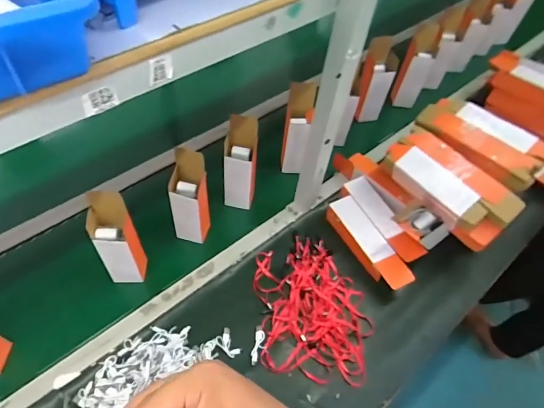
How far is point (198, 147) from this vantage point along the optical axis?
1026 mm

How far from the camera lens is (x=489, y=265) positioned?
879 millimetres

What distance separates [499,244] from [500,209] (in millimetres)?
119

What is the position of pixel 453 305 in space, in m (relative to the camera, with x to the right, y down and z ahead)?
(0.403, 0.225, 0.868)

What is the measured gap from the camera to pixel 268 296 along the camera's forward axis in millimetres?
826

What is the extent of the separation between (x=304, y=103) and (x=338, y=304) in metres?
0.464

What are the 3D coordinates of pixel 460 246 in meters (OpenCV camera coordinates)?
(0.424, 0.097, 0.879)

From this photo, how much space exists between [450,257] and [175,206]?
0.626 m

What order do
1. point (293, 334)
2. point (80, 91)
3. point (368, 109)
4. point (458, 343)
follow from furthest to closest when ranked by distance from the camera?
point (458, 343) → point (368, 109) → point (293, 334) → point (80, 91)

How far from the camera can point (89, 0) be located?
1.011 ft

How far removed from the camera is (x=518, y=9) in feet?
4.637

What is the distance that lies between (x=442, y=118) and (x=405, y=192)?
21.1 cm

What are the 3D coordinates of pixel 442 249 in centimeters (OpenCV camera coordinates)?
(39.3, 10.4, 90.2)

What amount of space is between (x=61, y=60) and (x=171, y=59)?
0.131 meters

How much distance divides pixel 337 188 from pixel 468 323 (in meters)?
0.915

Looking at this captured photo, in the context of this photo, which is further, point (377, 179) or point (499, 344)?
point (499, 344)

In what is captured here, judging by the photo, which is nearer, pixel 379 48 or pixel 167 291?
pixel 167 291

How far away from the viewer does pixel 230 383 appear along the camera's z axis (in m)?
0.277

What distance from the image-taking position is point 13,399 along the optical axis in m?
0.670

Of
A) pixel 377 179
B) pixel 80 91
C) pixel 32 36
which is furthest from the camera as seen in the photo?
pixel 377 179

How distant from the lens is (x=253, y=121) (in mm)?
817

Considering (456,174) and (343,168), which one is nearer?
(456,174)

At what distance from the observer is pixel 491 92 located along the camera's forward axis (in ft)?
3.971
